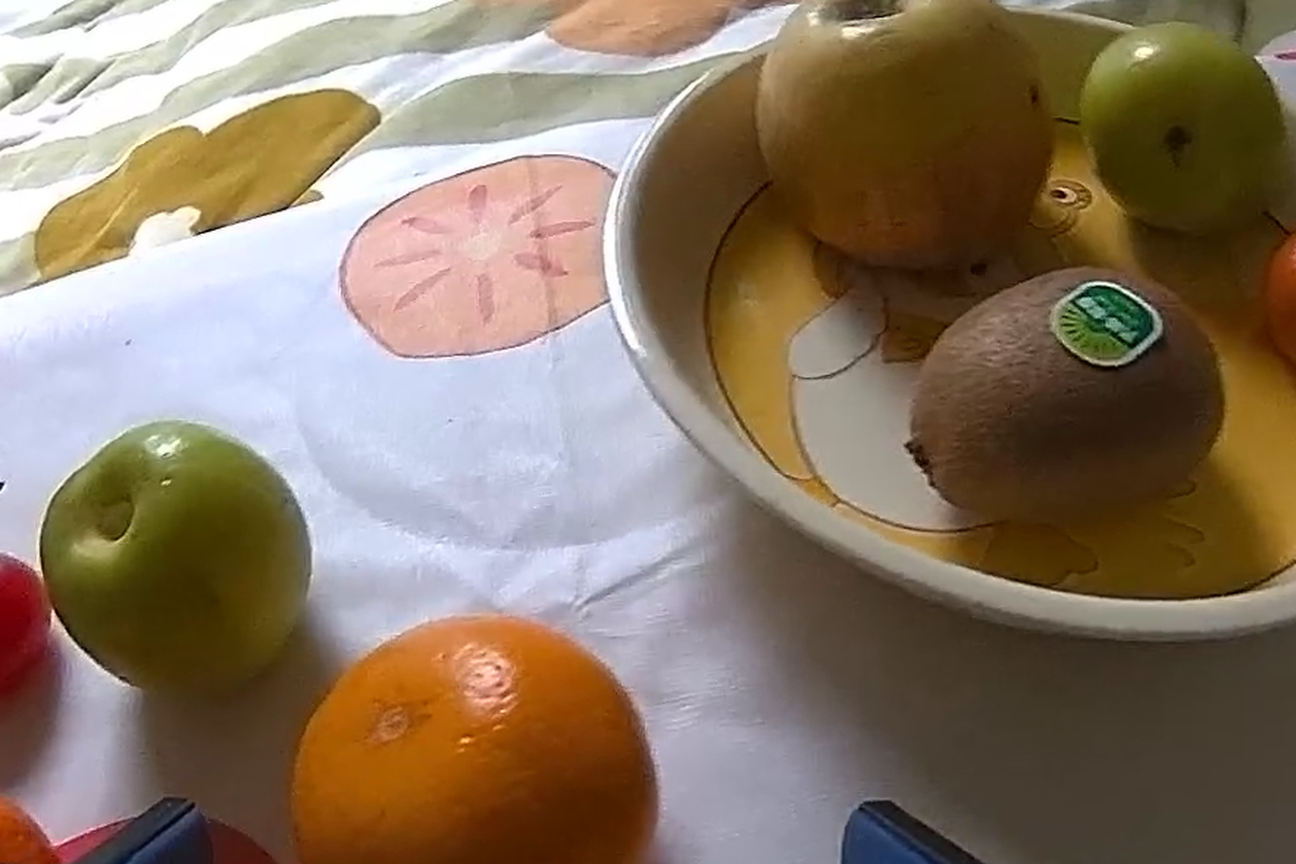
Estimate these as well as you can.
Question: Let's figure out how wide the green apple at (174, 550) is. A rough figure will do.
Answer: Probably around 53 mm.

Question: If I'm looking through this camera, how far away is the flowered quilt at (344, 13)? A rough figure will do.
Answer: It's roughly 764 mm from the lens.

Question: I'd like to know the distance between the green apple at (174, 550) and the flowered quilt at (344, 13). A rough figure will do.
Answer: Roughly 714 mm.

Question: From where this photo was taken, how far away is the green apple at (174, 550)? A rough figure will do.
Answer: Somewhere near 191 mm.

